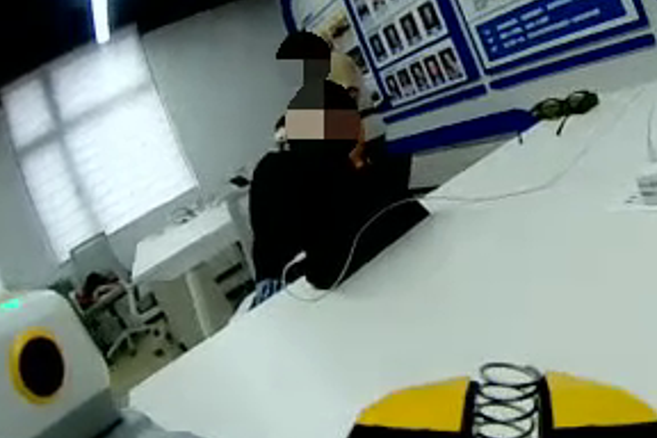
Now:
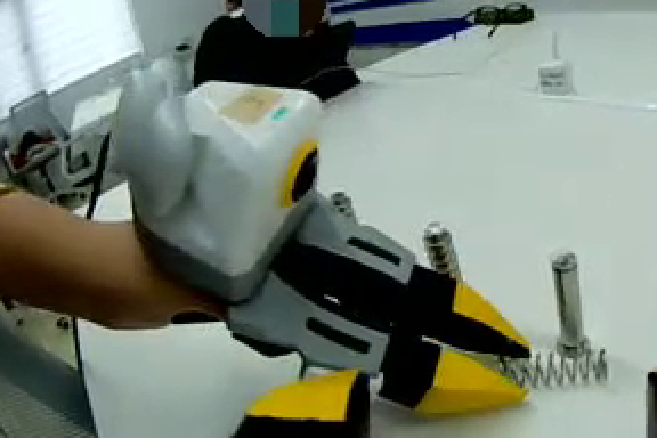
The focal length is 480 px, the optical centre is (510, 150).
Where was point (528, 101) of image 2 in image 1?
[633, 216]
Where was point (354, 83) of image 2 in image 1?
[422, 216]
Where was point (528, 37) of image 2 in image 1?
[600, 127]
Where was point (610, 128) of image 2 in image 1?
out of view
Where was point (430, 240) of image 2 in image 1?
out of view
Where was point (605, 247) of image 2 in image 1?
out of view
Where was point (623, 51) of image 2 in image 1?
out of view
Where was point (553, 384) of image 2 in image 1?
out of view
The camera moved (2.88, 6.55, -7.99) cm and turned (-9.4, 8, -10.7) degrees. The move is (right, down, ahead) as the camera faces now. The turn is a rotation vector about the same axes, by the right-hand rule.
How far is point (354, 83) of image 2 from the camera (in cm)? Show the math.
Match in image 1: (422, 216)
Lens distortion: too large to triangulate
Depth by eye: about 84.5 cm
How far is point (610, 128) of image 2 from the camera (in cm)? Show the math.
Match in image 1: out of view, so can't triangulate
Depth by eye: about 47.7 cm
